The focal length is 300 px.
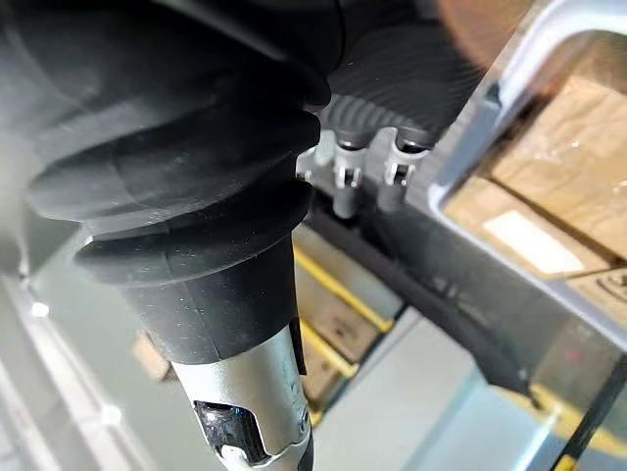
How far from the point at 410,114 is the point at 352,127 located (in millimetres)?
21

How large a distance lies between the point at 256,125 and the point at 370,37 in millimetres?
37

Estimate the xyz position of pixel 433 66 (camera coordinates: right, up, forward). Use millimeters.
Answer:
(32, 45, 73)

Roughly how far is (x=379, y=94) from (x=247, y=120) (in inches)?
1.98

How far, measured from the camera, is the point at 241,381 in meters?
0.093

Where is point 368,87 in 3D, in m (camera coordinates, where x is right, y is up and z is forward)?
(0.019, 0.048, 0.090)

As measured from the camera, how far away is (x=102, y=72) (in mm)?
46

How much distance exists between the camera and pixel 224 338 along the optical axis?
0.088m

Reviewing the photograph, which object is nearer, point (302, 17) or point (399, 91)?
point (302, 17)

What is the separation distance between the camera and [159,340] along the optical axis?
0.086 meters

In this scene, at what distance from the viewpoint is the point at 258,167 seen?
64 millimetres

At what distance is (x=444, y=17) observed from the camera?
0.204 ft

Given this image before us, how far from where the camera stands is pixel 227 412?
0.307 feet

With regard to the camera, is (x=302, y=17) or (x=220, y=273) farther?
(x=220, y=273)

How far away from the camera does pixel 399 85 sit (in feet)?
0.275

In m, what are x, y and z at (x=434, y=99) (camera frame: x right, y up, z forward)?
(0.036, 0.042, 0.083)

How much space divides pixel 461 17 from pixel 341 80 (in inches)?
1.36

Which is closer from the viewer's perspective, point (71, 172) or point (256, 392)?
point (71, 172)

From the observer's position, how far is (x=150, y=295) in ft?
0.265
